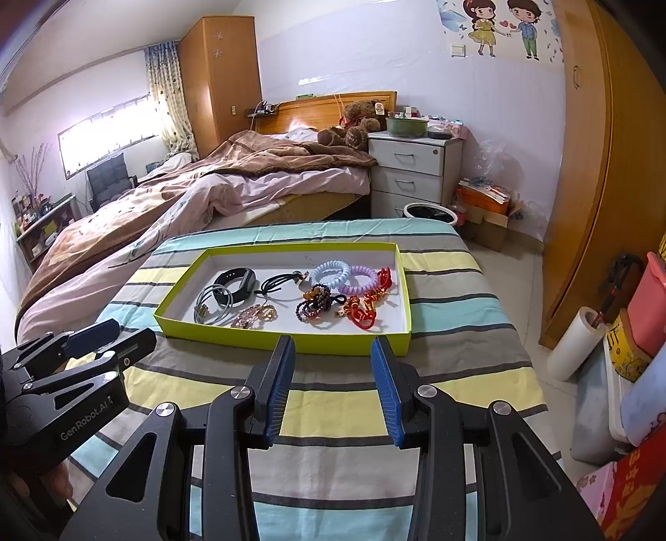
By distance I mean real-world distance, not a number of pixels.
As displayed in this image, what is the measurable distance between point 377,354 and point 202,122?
110.88 inches

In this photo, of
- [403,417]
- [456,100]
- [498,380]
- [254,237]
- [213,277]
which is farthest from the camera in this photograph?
[456,100]

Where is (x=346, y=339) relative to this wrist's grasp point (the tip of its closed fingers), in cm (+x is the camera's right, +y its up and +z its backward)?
(1.2, -1.5, -8.6)

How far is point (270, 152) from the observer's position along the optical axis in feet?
4.126

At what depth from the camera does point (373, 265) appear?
1.105ft

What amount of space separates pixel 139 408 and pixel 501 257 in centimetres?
156.2

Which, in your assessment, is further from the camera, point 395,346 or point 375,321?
point 375,321

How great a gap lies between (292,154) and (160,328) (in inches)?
48.82

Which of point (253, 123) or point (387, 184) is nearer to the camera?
point (387, 184)

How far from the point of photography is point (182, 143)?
7.114ft

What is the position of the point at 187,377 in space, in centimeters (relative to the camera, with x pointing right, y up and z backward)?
(-14.7, -10.0, -21.8)

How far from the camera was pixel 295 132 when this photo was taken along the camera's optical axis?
5.656ft

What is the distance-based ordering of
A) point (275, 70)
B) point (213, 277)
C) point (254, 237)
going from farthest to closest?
1. point (275, 70)
2. point (254, 237)
3. point (213, 277)

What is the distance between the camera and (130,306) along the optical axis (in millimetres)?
309

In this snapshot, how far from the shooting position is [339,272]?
1.101 feet

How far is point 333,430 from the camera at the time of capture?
0.574 feet

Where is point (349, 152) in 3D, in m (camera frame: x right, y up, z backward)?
(0.098, 0.672, -1.242)

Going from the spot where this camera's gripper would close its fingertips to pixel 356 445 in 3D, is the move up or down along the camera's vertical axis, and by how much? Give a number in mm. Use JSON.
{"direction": "down", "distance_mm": 88}

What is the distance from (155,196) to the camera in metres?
1.081

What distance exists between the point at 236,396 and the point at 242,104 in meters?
2.684

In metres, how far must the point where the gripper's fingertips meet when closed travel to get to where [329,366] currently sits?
0.105

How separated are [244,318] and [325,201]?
0.932 meters

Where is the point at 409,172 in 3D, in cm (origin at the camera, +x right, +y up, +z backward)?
(38.0, 51.4, -112.1)

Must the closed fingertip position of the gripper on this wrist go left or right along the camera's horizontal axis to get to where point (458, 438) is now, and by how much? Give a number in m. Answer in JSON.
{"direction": "right", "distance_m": 0.034}

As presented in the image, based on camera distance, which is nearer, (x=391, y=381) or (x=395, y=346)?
(x=391, y=381)

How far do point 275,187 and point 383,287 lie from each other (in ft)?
2.631

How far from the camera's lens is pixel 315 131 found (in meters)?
1.644
